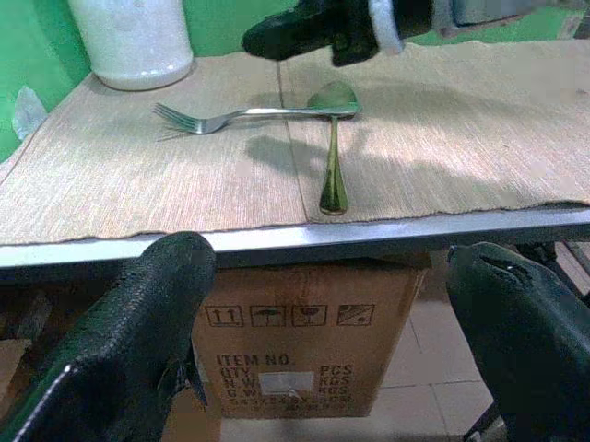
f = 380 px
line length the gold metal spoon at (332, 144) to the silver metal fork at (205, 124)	4.8 in
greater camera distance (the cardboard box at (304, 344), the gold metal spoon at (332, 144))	the cardboard box
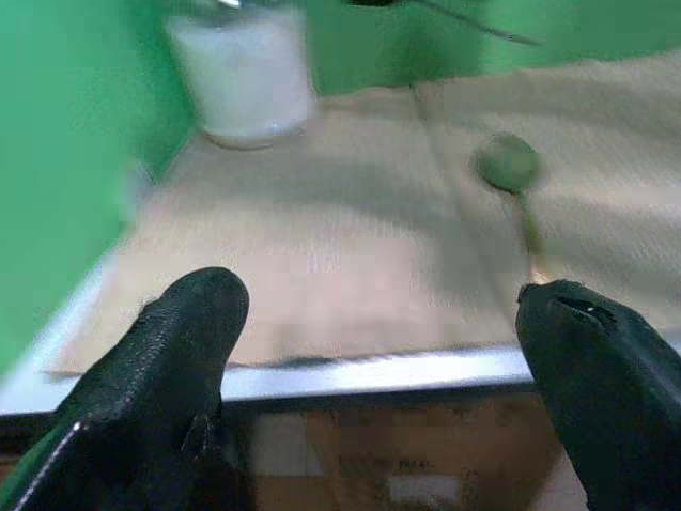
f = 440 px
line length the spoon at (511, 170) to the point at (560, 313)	9.9 in
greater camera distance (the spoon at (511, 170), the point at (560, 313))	the spoon at (511, 170)
